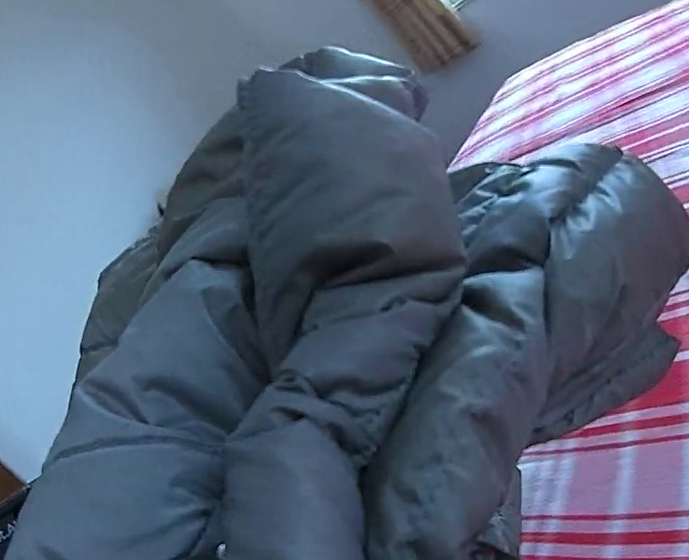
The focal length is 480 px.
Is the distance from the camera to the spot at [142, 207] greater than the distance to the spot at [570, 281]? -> Yes
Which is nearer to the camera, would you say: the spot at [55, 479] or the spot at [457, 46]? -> Going with the spot at [55, 479].
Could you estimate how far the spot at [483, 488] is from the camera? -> 7.8 centimeters from the camera.
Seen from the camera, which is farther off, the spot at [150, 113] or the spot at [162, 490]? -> The spot at [150, 113] is further.
